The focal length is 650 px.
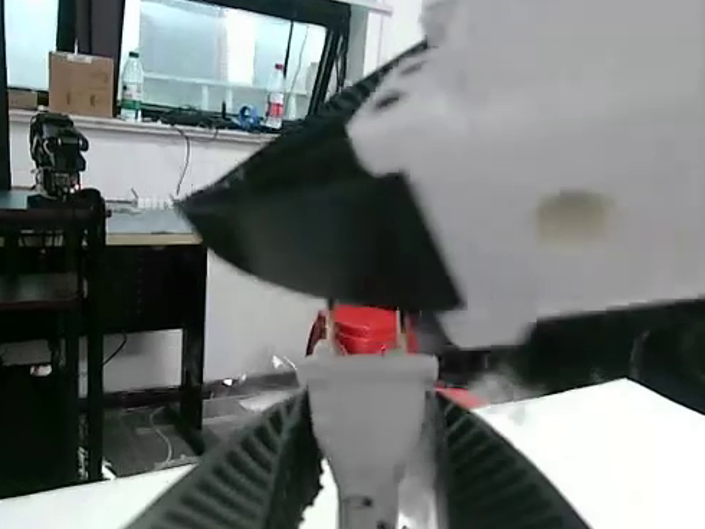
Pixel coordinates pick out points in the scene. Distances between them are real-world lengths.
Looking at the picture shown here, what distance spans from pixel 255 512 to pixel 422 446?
0.119ft

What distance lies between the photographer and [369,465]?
0.114 m

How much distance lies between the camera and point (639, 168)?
89 mm

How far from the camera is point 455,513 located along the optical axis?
0.294 ft

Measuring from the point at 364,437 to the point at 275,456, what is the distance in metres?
0.019

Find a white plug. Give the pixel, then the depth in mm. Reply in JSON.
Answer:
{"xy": [364, 521], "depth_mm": 117}

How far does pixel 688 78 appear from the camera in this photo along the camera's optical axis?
0.084 m

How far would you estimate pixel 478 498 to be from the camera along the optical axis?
9.2 cm

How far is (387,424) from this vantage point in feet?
0.374

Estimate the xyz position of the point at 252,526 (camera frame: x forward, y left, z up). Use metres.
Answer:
(0.087, 0.013, -0.035)

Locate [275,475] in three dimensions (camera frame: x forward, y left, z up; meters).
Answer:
(0.097, 0.011, -0.031)

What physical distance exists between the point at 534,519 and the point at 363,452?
0.035 meters

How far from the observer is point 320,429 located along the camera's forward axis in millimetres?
115

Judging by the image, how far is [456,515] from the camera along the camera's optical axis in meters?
0.090
